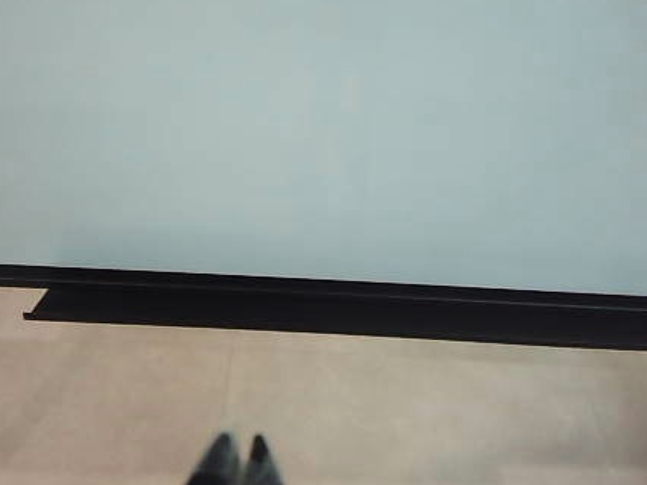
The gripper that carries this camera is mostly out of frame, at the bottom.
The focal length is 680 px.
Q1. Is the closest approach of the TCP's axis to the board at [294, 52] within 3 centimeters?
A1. No

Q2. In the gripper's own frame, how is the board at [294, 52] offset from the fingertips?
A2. Left: 0.2 centimeters, down: 7.3 centimeters, forward: 41.1 centimeters

